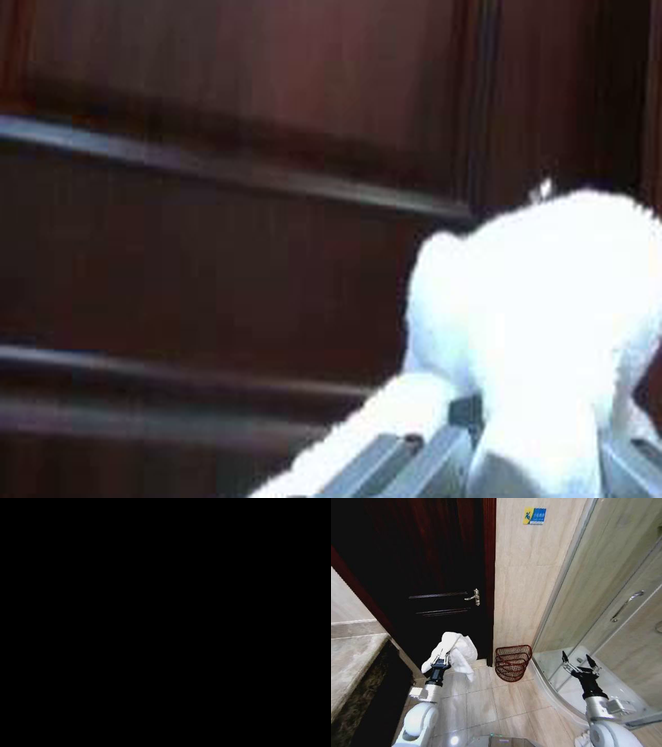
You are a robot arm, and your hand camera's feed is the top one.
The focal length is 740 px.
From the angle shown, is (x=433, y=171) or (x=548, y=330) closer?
(x=548, y=330)

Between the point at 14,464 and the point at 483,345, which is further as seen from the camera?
the point at 14,464

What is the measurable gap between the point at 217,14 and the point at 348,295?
22.3 cm

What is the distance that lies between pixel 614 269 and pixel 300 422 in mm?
500

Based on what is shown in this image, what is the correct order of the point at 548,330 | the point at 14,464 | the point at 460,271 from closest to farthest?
the point at 548,330 < the point at 460,271 < the point at 14,464

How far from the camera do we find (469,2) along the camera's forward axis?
697mm

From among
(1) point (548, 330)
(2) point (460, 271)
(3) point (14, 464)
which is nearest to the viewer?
(1) point (548, 330)

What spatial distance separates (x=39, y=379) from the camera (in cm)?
66.0

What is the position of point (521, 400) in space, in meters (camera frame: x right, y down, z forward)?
(0.045, 0.027, 0.171)

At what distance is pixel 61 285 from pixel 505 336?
21.26 inches

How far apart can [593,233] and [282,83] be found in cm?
49.7

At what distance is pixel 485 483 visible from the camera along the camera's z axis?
16.1 centimetres

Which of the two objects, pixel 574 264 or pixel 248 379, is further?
pixel 248 379

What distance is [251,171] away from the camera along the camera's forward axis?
677 millimetres

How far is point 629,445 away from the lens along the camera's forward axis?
0.524ft

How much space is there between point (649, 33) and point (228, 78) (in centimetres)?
38.6

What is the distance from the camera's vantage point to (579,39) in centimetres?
70.6

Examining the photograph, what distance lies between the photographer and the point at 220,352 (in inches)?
26.54

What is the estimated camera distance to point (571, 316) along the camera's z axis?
19.0 centimetres

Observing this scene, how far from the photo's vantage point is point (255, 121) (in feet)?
2.229

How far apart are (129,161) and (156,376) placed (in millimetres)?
140

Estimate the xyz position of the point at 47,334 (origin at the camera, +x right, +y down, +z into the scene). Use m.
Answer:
(-0.226, 0.051, 0.662)

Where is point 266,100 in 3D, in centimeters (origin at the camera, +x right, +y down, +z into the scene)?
(-5.6, -10.1, 68.0)
